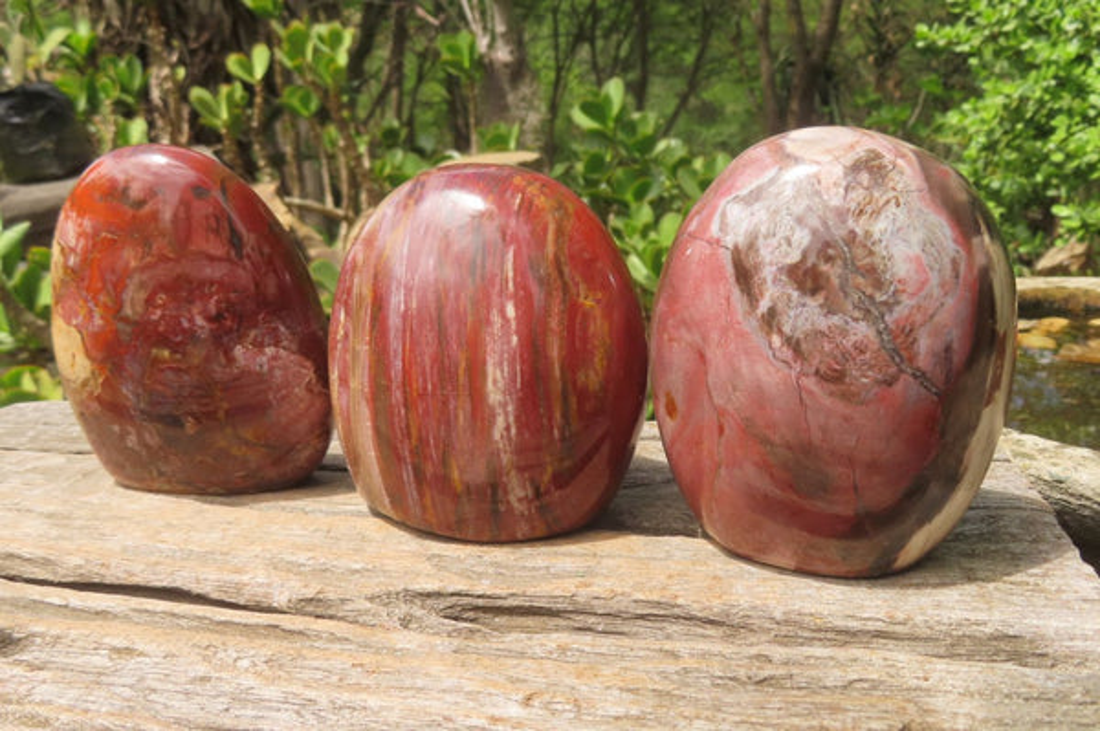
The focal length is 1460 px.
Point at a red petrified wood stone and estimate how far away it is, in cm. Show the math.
Pixel: (835, 352)
Edge pixels: (816, 572), (849, 129)
Size in the image = √((849 − 816)² + (572 − 129)²) = 444 px
Actual size ≈ 12.0 cm
Distance from the camera = focal length × actual size / size in the image = 1460 × 12.0 / 444 = 39.5 cm
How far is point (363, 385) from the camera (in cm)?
41.8
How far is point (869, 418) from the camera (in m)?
0.391
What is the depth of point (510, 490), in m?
0.414
